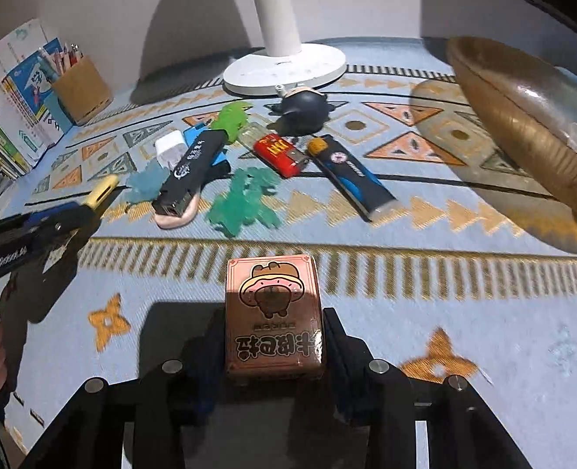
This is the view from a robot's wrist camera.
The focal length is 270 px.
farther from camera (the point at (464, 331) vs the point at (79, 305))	The point at (79, 305)
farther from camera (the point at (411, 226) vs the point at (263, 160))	The point at (263, 160)
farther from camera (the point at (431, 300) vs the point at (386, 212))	The point at (386, 212)
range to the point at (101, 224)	20 cm
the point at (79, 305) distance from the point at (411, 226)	24 cm
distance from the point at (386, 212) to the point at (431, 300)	6 cm
